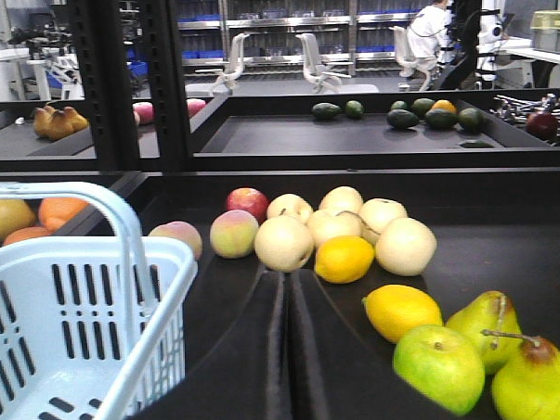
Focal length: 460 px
What's the range from the camera to the spot at x=102, y=78?
A) 0.578m B) 0.862m
=> B)
For this image, determine the depth of the spot at x=558, y=18.
A) 1.685m B) 2.429m
=> B)
Quick one: depth of the spot at x=440, y=304?
A) 1.128m B) 0.304m C) 2.171m D) 0.586m
=> D)
I want to know how far the spot at x=314, y=371 is from the camera.
A) 0.075m B) 0.311m C) 0.194m D) 0.120m
=> A)
Is the distance from the camera to the spot at x=523, y=122 smaller than the distance from the camera to the spot at x=227, y=112?
A) No B) Yes
=> B)
What distance is the spot at x=493, y=376 from the camera at?
A) 0.461m B) 1.154m C) 0.291m D) 0.729m
=> A)
How far off is the spot at x=493, y=376 from the spot at x=227, y=112?
A) 1.291m B) 0.653m C) 2.556m D) 0.330m
=> A)
